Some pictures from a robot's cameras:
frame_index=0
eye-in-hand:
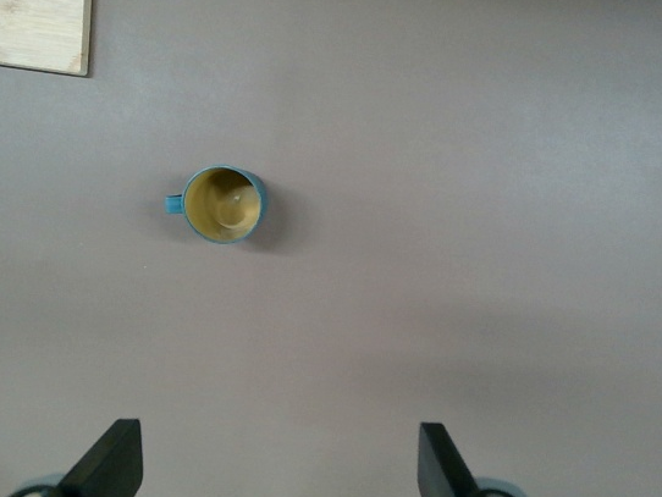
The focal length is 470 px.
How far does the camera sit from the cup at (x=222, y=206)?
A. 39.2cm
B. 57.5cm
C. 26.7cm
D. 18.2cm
B
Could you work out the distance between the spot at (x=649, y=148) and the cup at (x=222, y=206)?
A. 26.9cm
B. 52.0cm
B
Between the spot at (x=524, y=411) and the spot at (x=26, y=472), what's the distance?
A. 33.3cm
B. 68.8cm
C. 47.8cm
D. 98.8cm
B
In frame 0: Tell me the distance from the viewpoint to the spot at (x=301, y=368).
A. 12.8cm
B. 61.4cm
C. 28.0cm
B
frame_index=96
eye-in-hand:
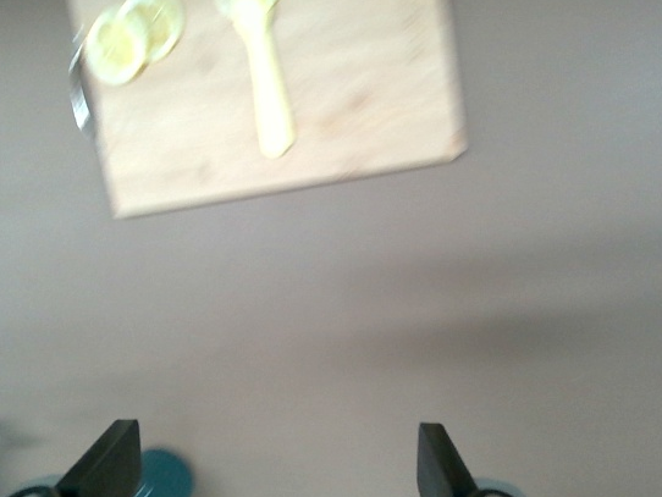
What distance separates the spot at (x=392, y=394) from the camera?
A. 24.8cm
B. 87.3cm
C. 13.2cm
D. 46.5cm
D
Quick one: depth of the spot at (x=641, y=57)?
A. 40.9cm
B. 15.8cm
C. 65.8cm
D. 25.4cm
A
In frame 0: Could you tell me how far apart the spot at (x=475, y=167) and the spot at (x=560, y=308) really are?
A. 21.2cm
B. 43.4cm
A
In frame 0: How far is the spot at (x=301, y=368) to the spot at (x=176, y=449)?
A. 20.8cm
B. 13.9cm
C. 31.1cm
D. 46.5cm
A
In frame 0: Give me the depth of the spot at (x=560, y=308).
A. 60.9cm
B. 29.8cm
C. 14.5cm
A
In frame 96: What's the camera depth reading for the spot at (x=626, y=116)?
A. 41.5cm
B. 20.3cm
A
